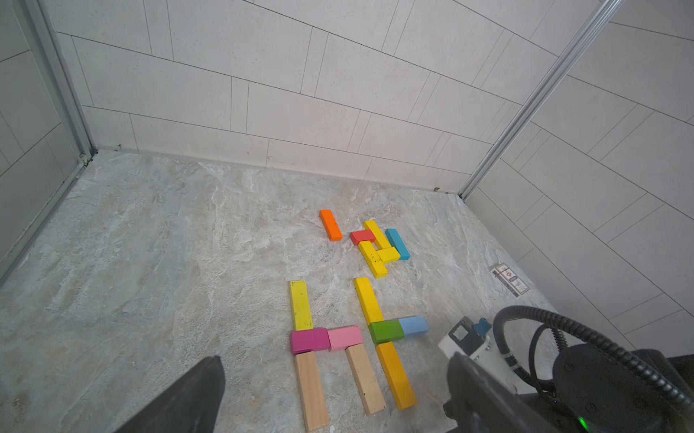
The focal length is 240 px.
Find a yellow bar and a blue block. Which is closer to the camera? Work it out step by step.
Yellow bar: pixel (300, 293), depth ~ 42.4 cm
Blue block: pixel (391, 233), depth ~ 61.8 cm
Depths: 42.4 < 61.8
Answer: yellow bar
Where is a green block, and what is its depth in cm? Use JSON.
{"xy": [386, 331], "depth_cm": 42.7}
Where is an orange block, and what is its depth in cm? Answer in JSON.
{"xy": [333, 232], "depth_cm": 55.6}
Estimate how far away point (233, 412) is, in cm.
29.7
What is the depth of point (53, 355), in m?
0.281
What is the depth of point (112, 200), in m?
0.444
